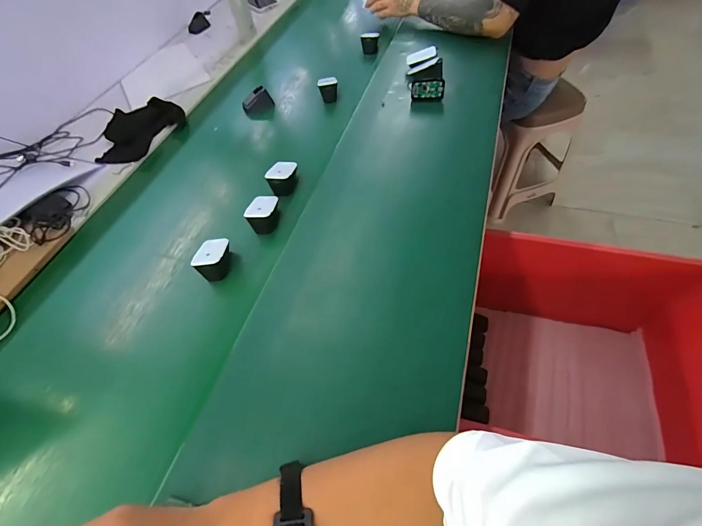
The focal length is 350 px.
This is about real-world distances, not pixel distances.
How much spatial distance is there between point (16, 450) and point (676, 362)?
3.694 feet

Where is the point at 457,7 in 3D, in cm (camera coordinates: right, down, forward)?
(26.3, -63.1, 86.6)

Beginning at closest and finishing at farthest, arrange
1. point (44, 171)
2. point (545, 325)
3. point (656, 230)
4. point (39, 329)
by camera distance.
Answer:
point (39, 329)
point (44, 171)
point (545, 325)
point (656, 230)

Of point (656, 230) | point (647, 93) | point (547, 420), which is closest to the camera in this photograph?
point (547, 420)

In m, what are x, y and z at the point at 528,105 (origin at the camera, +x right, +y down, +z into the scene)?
(0.573, -0.509, 1.133)

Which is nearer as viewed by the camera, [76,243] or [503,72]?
[76,243]

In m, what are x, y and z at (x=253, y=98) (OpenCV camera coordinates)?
(-0.220, -0.373, 0.792)

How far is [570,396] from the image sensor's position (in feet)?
2.656

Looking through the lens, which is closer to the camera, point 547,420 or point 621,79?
point 547,420

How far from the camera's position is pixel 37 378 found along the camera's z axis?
507mm

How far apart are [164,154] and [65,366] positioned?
0.468 m

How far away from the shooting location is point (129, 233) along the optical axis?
0.633 metres

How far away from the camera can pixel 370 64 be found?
0.912 m

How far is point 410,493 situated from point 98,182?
2.506 feet

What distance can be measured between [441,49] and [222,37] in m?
0.670

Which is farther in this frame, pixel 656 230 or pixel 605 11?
pixel 656 230

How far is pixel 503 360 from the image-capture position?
89.7 centimetres

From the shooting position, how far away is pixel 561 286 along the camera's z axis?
78.5 centimetres

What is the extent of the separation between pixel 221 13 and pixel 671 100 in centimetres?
213.0

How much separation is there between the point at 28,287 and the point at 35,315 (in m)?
0.061

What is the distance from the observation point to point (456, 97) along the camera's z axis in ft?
2.521

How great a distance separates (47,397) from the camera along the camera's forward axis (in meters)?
0.499

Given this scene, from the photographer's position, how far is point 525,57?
3.399 feet
